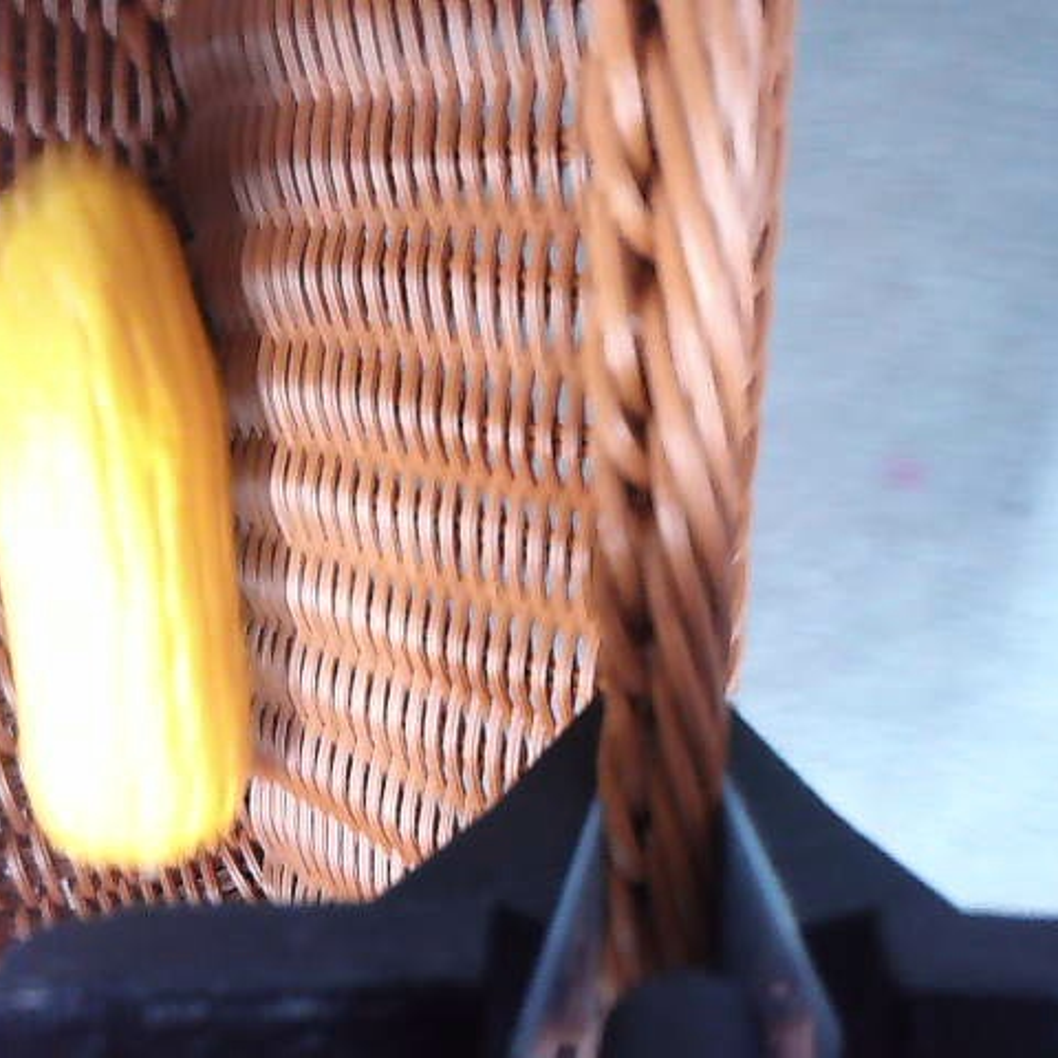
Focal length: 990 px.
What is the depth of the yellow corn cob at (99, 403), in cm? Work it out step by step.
True size ≈ 15.2 cm
Opposite edges: (71, 152), (152, 864)
Size in pixels = √((152 - 71)² + (864 - 152)²) = 717 px
Distance = focal length · true size / size in pixels = 990 · 15.2 / 717 = 21.0 cm
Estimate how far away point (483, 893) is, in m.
0.08
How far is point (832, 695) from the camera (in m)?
0.34
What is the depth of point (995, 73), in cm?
31.9
